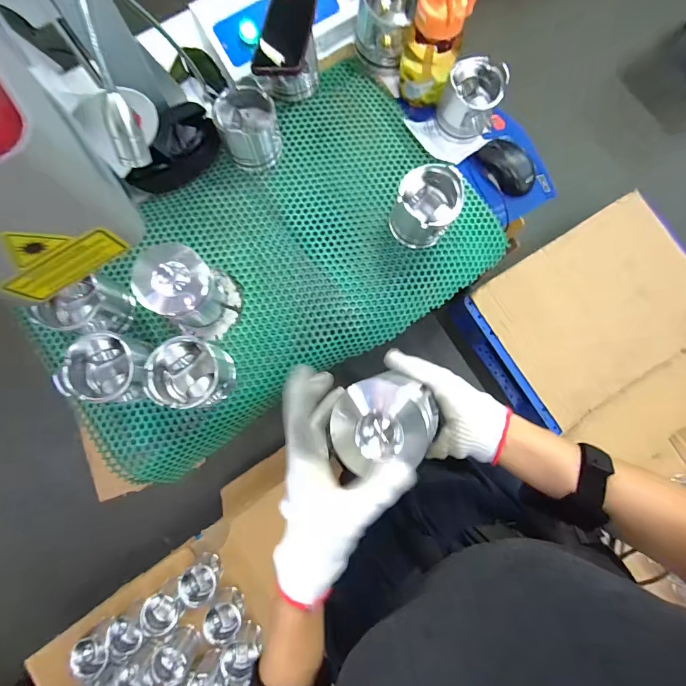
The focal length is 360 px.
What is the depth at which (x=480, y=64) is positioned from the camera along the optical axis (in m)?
0.579

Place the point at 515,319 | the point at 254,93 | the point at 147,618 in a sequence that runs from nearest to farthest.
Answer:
the point at 254,93
the point at 147,618
the point at 515,319

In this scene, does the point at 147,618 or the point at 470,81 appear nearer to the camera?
the point at 470,81

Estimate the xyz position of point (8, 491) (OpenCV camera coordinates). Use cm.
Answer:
(-120.8, 53.7, 129.7)

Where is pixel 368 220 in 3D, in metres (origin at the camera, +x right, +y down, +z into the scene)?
(0.042, -0.202, 0.592)

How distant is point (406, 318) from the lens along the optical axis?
1.988 feet

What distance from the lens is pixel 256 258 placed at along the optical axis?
57.0 cm

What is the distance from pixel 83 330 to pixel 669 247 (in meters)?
1.692

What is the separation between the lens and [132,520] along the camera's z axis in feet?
4.698

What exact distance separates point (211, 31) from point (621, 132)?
1.514 m

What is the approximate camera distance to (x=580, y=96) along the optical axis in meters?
1.458

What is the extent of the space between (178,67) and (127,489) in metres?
1.261

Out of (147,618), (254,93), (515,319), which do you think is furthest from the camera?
(515,319)

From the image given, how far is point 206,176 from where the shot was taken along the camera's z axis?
1.956 ft

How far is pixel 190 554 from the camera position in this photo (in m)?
0.998

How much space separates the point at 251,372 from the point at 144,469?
0.212 metres

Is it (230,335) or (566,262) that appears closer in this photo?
(230,335)

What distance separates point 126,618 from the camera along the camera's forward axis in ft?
3.041

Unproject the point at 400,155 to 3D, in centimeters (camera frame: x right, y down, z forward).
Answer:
(9.9, -32.2, 61.6)

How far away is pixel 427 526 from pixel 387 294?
0.339 meters

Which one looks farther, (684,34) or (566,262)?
(684,34)

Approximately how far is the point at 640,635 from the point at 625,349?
57.09 inches

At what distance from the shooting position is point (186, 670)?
0.884 metres
